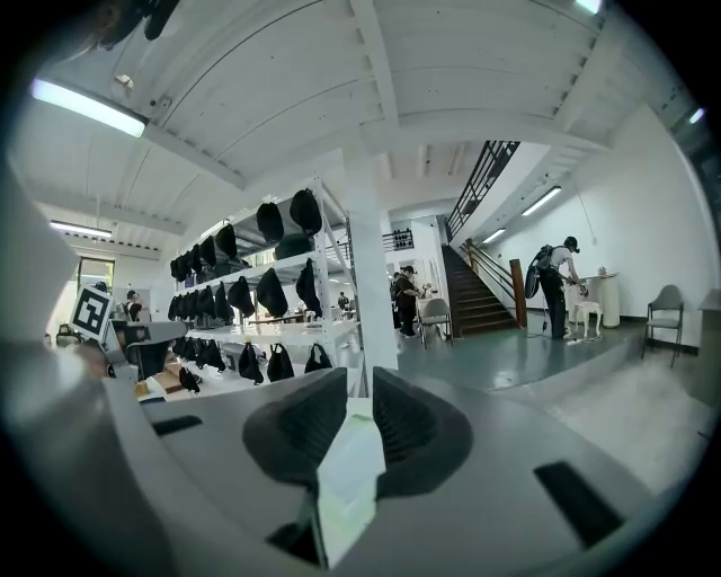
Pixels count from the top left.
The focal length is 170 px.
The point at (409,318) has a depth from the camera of 3.17 metres.
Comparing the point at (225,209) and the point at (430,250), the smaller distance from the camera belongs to the point at (225,209).
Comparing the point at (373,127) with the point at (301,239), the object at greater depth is the point at (373,127).
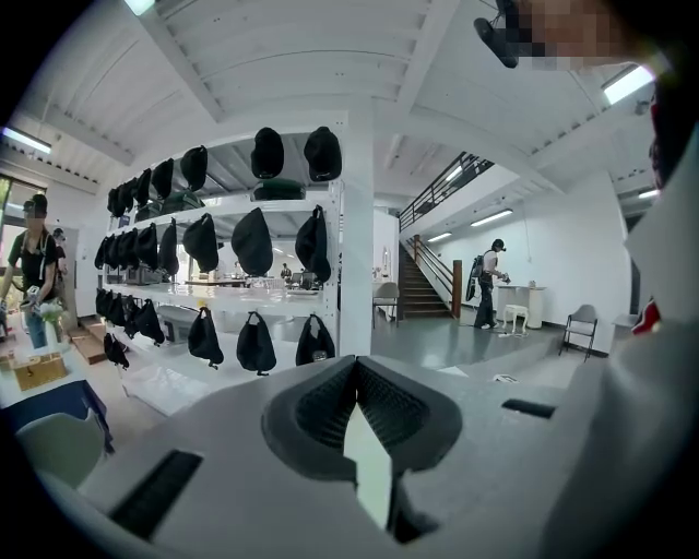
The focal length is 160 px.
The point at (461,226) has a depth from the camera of 3.98 metres.
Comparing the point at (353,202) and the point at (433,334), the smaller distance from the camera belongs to the point at (353,202).
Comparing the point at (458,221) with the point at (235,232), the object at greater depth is the point at (458,221).
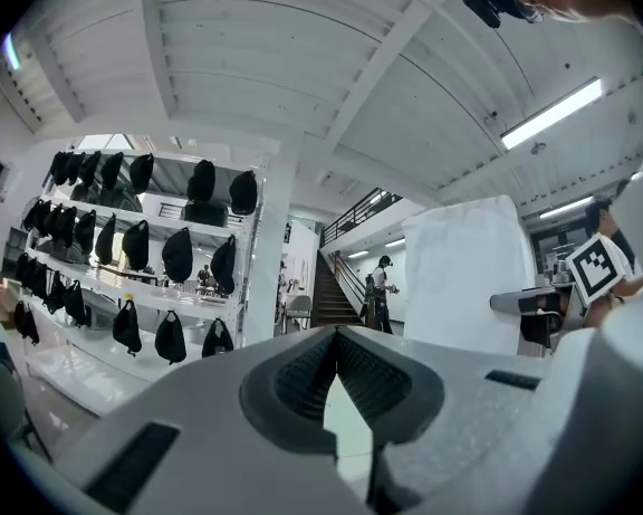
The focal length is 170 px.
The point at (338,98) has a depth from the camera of 1.18 metres.
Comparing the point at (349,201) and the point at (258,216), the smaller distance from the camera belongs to the point at (258,216).
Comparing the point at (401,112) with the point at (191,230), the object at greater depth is the point at (401,112).
